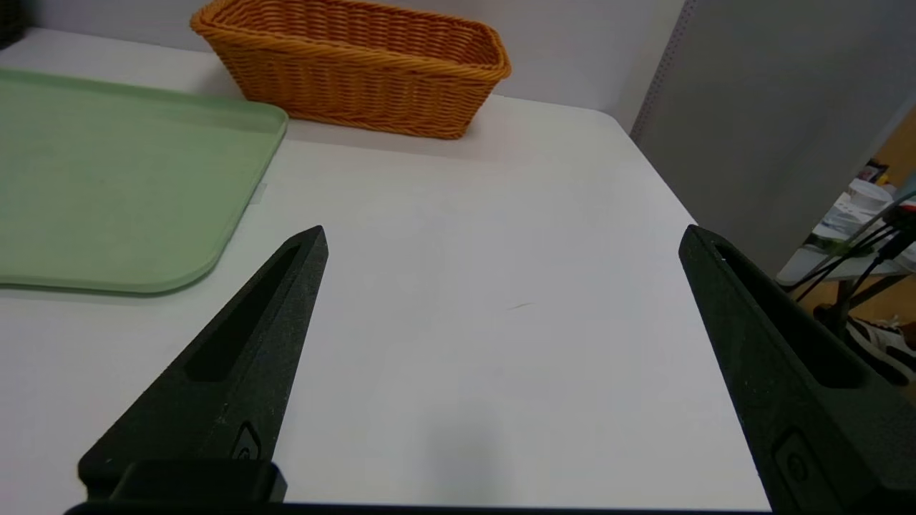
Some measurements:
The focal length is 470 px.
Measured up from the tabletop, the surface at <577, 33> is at 9.3 cm.
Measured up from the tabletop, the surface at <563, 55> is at 6.4 cm.
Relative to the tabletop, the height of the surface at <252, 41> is 8.2 cm.
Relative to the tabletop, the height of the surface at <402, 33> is 6.2 cm.
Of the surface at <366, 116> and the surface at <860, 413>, the surface at <860, 413> is higher.
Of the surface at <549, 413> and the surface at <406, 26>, the surface at <549, 413> is lower.
